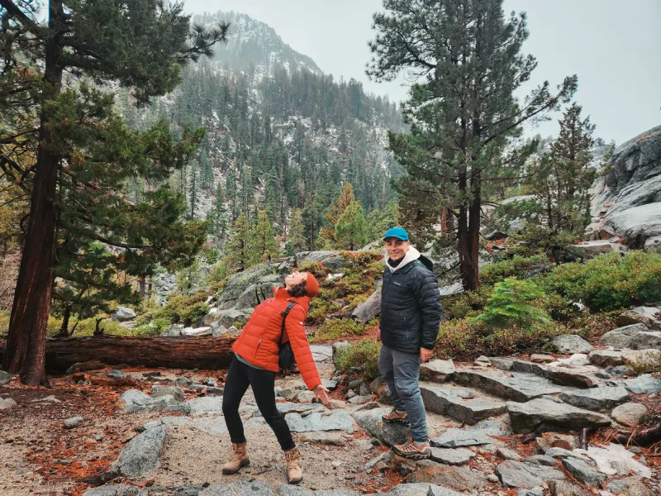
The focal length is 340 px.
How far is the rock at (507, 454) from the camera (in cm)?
347.3
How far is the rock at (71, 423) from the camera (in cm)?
459.0
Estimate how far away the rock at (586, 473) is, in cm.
294.0
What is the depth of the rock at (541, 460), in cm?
324.4
